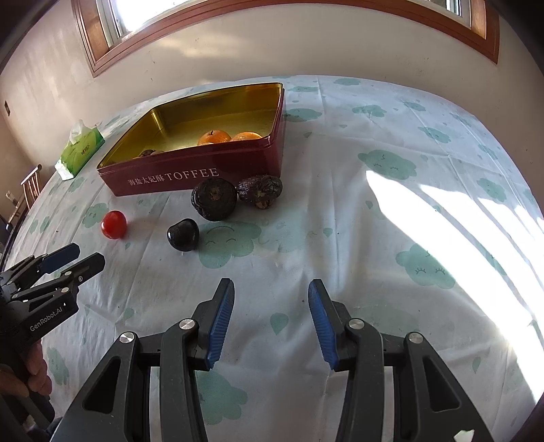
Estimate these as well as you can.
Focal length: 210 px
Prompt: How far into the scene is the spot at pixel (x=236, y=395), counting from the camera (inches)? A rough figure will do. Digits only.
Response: 4

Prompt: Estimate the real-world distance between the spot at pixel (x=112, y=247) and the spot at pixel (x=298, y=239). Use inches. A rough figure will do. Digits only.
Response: 8

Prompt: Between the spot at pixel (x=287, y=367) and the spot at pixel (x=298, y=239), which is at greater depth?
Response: spot at pixel (x=298, y=239)

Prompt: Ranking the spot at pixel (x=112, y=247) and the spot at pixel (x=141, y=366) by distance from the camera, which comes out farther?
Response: spot at pixel (x=112, y=247)

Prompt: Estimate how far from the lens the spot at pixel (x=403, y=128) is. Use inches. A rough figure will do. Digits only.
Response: 9

